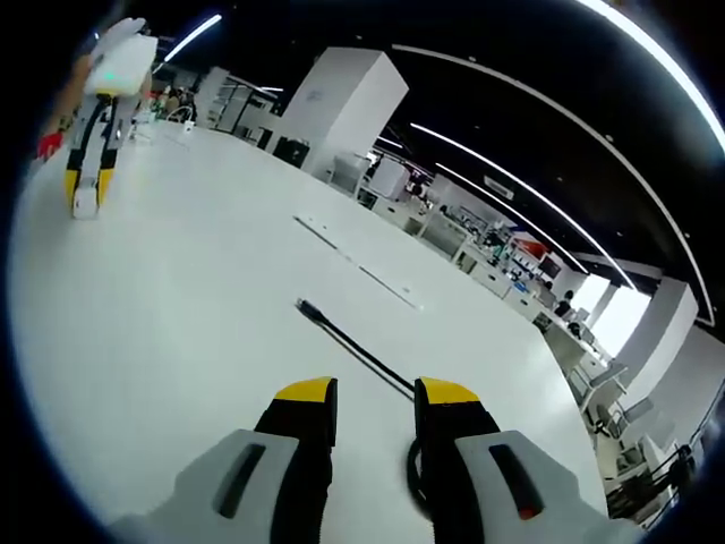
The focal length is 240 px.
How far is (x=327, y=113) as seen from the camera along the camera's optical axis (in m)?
2.520

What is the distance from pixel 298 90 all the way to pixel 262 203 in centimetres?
359.8

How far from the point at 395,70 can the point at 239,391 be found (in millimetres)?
3932

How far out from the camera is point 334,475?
10.0cm

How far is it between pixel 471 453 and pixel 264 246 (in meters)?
0.309

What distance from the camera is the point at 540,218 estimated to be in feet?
13.895

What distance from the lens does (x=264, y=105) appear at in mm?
4644

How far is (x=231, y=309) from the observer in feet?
0.559

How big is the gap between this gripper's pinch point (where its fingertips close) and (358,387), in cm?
6.4

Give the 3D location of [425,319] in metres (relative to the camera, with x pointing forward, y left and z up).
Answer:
(0.354, -0.075, -0.065)

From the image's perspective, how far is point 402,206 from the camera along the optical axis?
265.4 centimetres

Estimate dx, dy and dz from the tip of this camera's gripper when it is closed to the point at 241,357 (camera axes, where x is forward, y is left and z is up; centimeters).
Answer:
(1.2, 10.4, -0.1)

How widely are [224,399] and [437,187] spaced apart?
5278mm

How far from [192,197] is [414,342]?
0.402 meters

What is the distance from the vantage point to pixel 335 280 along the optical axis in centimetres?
31.6

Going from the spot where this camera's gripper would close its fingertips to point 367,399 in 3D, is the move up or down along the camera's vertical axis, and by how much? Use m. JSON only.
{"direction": "down", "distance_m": 0.041}

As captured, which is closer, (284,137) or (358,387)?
(358,387)

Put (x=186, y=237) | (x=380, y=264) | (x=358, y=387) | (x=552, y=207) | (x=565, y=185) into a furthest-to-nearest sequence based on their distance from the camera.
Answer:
(x=552, y=207) > (x=565, y=185) > (x=380, y=264) > (x=186, y=237) > (x=358, y=387)

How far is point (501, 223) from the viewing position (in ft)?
14.750

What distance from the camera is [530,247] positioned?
4.356 meters

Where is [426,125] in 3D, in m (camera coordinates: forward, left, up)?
(4.255, -1.062, 3.195)

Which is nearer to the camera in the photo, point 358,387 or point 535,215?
point 358,387

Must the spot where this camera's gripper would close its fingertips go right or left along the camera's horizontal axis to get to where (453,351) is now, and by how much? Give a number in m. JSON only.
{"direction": "right", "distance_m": 0.096}

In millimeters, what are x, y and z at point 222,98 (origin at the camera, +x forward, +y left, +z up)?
(3796, 3888, 4511)

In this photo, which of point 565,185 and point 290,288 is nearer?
point 290,288

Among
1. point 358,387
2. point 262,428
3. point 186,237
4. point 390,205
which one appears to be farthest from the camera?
point 390,205

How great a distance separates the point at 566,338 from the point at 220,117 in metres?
8.135
